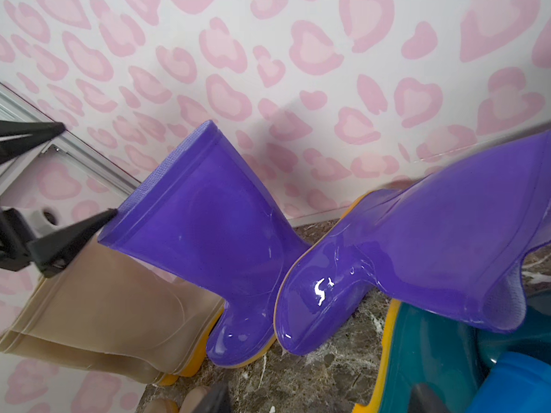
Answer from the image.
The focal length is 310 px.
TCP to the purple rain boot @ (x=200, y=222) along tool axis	25.0 cm
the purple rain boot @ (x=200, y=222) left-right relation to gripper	left
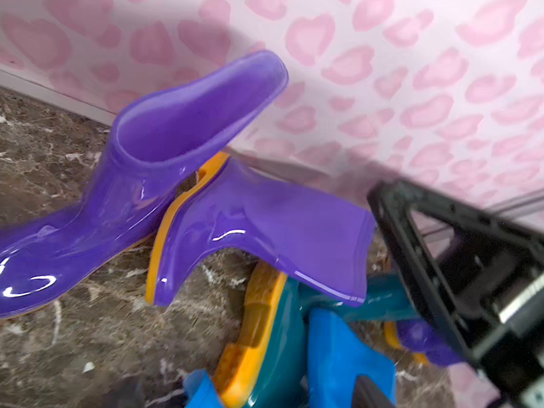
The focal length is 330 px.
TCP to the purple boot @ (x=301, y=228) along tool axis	31.6 cm
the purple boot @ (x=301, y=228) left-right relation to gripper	right
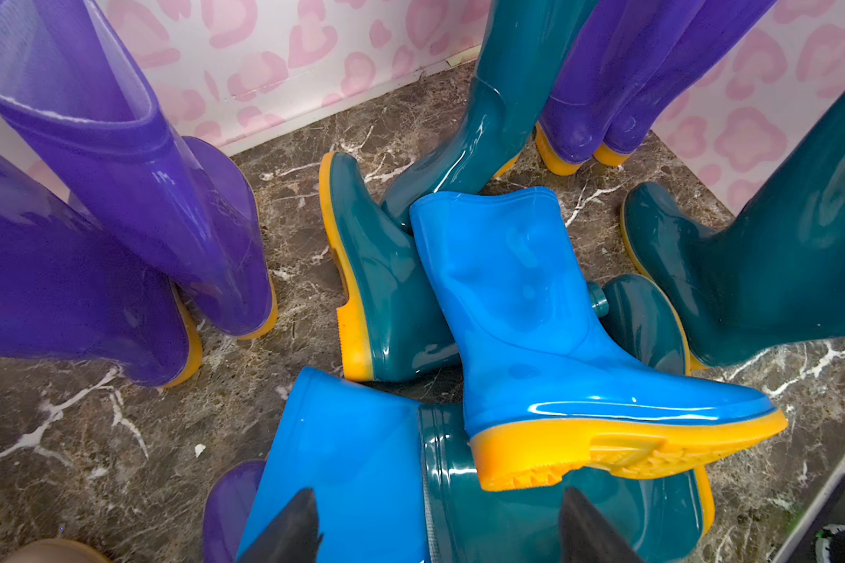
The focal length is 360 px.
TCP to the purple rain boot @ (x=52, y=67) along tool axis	11.3 cm
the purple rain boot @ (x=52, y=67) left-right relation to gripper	left
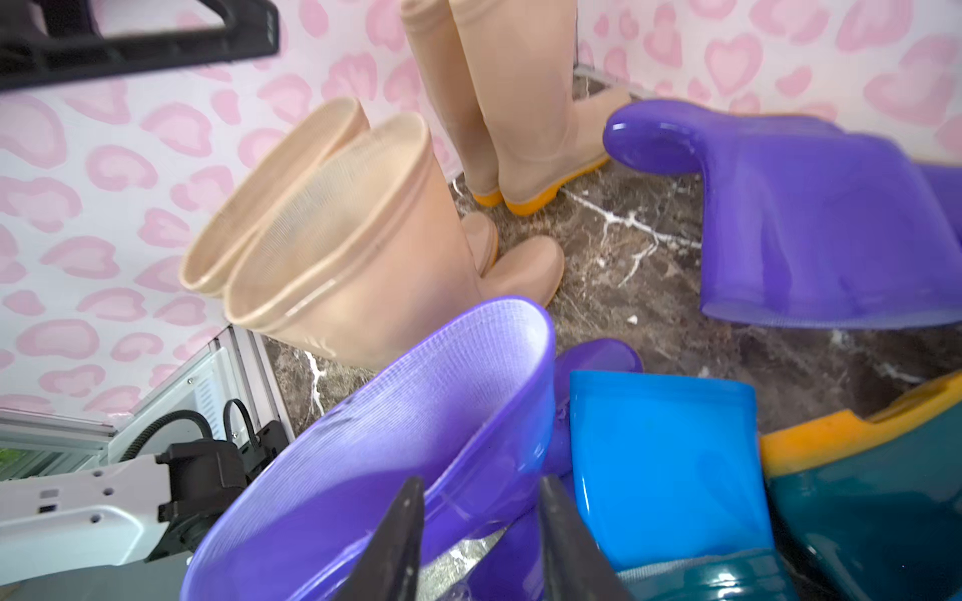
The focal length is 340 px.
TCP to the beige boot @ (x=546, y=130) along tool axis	39.1 cm
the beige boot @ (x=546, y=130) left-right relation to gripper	right
